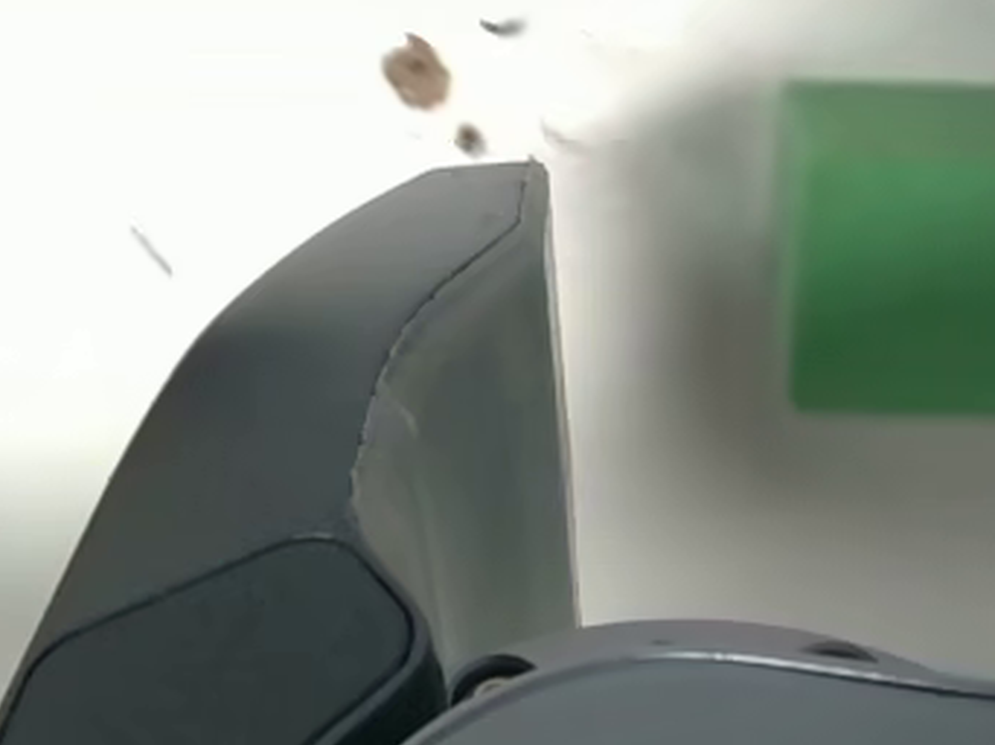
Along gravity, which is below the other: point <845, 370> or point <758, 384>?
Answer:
Point <758, 384> is lower.
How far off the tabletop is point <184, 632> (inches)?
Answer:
Its height is 5.4 in.
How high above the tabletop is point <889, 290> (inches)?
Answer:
Its height is 1.7 in.
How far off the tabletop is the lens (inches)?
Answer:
The camera is at 7.4 in.
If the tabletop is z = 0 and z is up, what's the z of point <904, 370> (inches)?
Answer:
Its height is 1.7 in.
